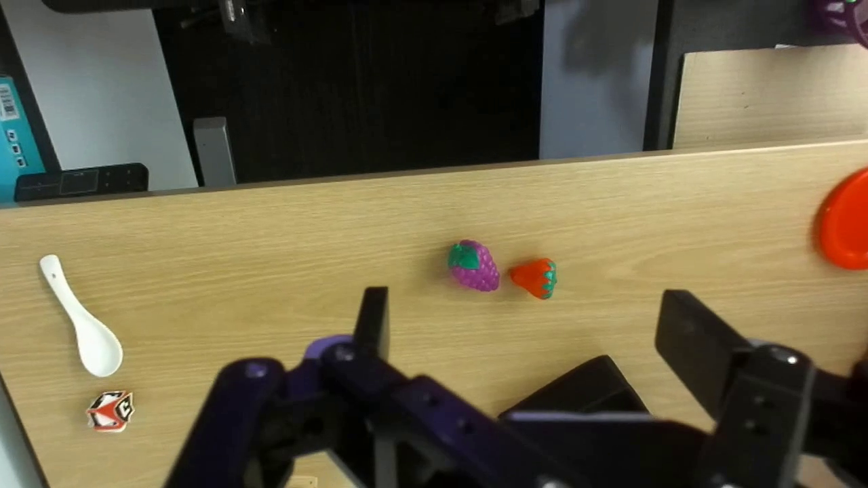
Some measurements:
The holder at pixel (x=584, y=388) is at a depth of 62 cm.
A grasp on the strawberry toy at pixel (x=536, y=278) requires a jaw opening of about 5 cm.
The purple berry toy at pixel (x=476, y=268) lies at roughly 53 cm from the camera.
